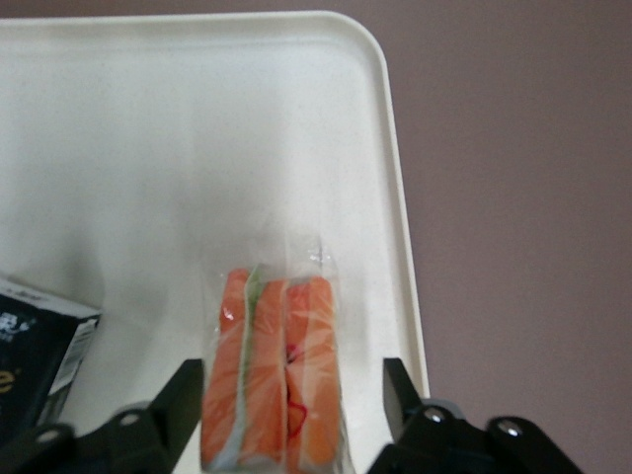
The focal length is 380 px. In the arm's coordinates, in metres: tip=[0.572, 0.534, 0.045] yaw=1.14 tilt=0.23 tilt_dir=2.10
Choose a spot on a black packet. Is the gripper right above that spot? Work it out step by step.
Black packet: pixel (39, 346)
Going straight down, the gripper lands at: (296, 368)
Error right in the picture ≈ -0.109 m
Error up in the picture ≈ 0.009 m
Picture right, in the arm's axes = (cos(yaw), sin(yaw)) = (cos(1.14), sin(1.14)) = (0.418, 0.909)
Picture up, in the arm's axes = (-sin(yaw), cos(yaw)) = (-0.909, 0.418)
Move = error right · picture right + error up · picture up = -0.109 · (0.418, 0.909) + 0.009 · (-0.909, 0.418) = (-0.054, -0.095) m
Target = tip + move = (0.572, 0.534) + (-0.054, -0.095) = (0.518, 0.439) m
Length of the move = √((-0.054)² + (-0.095)²) = 0.109 m
Lined up (within 0.02 m)? 0.109 ≥ 0.02, so no
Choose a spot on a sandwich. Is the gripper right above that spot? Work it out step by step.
Sandwich: pixel (272, 346)
Going straight down, the gripper lands at: (296, 368)
Error right in the picture ≈ -0.010 m
Error up in the picture ≈ 0.013 m
Picture right, in the arm's axes = (cos(yaw), sin(yaw)) = (cos(1.14), sin(1.14)) = (0.418, 0.909)
Picture up, in the arm's axes = (-sin(yaw), cos(yaw)) = (-0.909, 0.418)
Move = error right · picture right + error up · picture up = -0.010 · (0.418, 0.909) + 0.013 · (-0.909, 0.418) = (-0.016, -0.004) m
Target = tip + move = (0.572, 0.534) + (-0.016, -0.004) = (0.556, 0.530) m
Length of the move = √((-0.016)² + (-0.004)²) = 0.016 m
Lined up (within 0.02 m)? 0.016 < 0.02, so yes
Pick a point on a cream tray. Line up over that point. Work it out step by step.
Cream tray: pixel (198, 118)
Going straight down, the gripper lands at: (296, 368)
Error right in the picture ≈ -0.048 m
Error up in the picture ≈ 0.122 m
Picture right, in the arm's axes = (cos(yaw), sin(yaw)) = (cos(1.14), sin(1.14)) = (0.418, 0.909)
Picture up, in the arm's axes = (-sin(yaw), cos(yaw)) = (-0.909, 0.418)
Move = error right · picture right + error up · picture up = -0.048 · (0.418, 0.909) + 0.122 · (-0.909, 0.418) = (-0.131, 0.007) m
Target = tip + move = (0.572, 0.534) + (-0.131, 0.007) = (0.441, 0.541) m
Length of the move = √((-0.131)² + 0.007²) = 0.131 m
Already lined up (within 0.02 m)? 0.131 ≥ 0.02, so no
